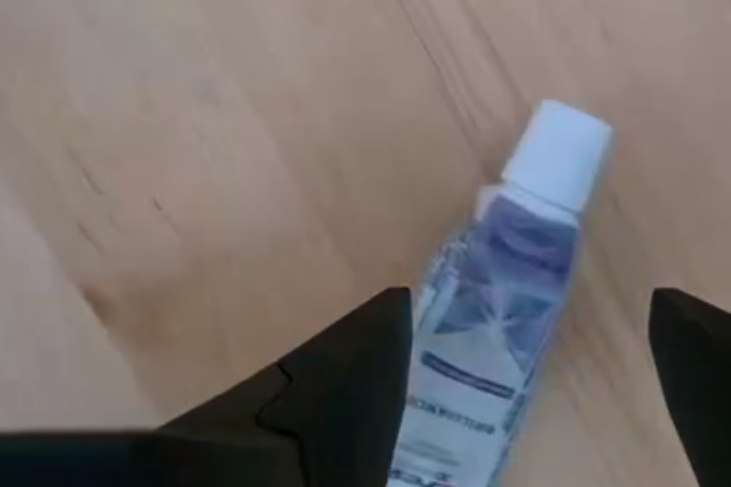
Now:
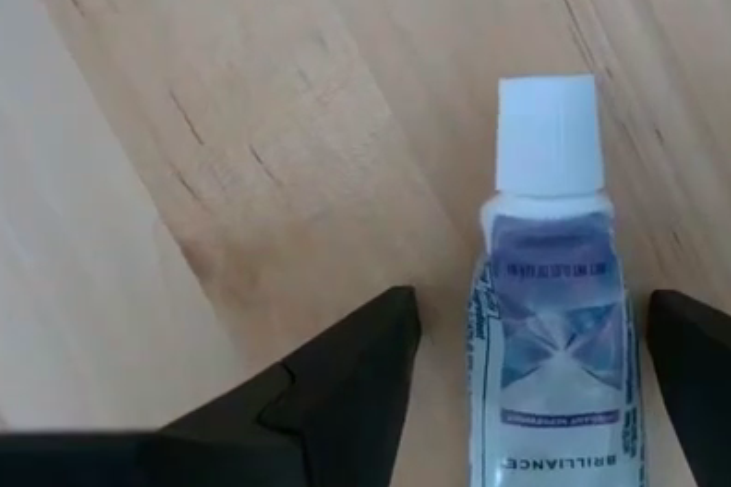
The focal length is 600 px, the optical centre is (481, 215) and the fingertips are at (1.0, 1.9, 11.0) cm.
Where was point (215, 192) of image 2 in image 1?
[114, 239]
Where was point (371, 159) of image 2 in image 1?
[269, 207]
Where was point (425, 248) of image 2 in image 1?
[322, 288]
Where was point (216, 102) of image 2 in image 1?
[115, 158]
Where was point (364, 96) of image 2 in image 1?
[259, 150]
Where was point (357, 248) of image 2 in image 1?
[253, 283]
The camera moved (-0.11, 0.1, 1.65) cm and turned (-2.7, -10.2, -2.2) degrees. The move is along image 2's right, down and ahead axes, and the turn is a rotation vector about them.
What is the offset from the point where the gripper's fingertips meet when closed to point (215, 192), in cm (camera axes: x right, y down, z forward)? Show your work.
Same point in image 1: (114, 239)
Lens distortion: small
Corrected for the turn = (114, 239) rotated by (2.7, 10.2, 2.2) degrees = (248, 199)
Parallax in x = 248 - 215 = 33 px
Pixels from centre = 248 - 481 = -233 px
Depth = (focal length × move right - pixels from centre × move ahead) / parallax = (600 × (-0.11) - (-233) × 1.65) / 33 = (-66 - (-384.45)) / 33 = 318.45 / 33 = 9.7 cm
Right of the camera = (x - centre x) × depth / focal length = (215 - 481) × 9.7 / 600 = -4.3 cm
Down from the camera = (y - centre y) × depth / focal length = (192 - 215) × 9.7 / 600 = -0.4 cm
Offset = (right, down, depth) - fingertips = (-4.3, -0.4, 9.7) - (1.0, 1.9, 11.0) = (-5.3, -2.3, -1.3) cm
If I closed now, would that point be between the fingertips? no
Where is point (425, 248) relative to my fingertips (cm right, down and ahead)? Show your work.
Same point in image 1: (322, 288)
Lens distortion: small
Corrected for the turn = (322, 288) rotated by (2.7, 10.2, 2.2) degrees = (431, 254)
Parallax in x = 431 - 425 = 6 px, too small to triangulate
Depth ≈ 10.1 cm
Right of the camera = (x - centre x) × depth / focal length = (425 - 481) × 10.1 / 600 = -0.9 cm
Down from the camera = (y - centre y) × depth / focal length = (248 - 215) × 10.1 / 600 = 0.6 cm
Offset = (right, down, depth) - fingertips = (-0.9, 0.6, 10.1) - (1.0, 1.9, 11.0) = (-1.9, -1.3, -0.9) cm
If I closed now, would that point be between the fingertips? maybe
